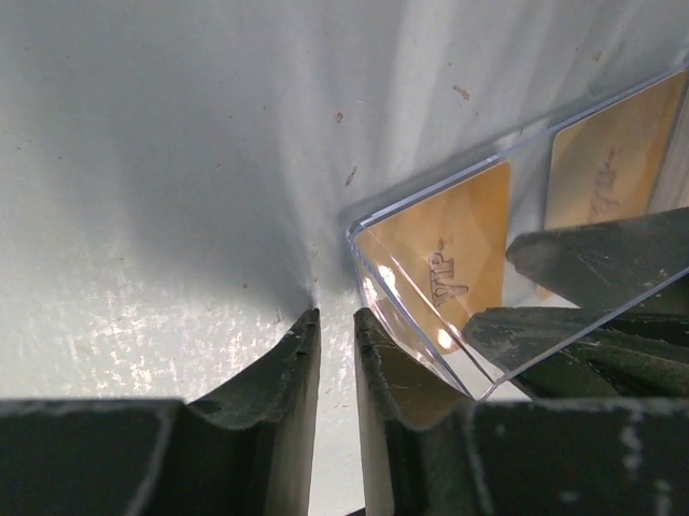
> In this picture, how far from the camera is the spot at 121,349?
Depth: 12.4 cm.
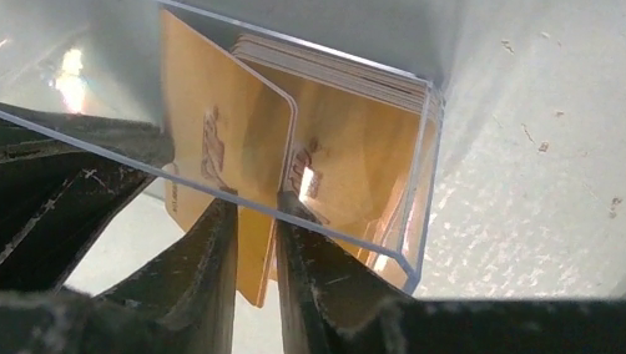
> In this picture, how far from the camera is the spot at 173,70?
Depth: 15.8 cm.
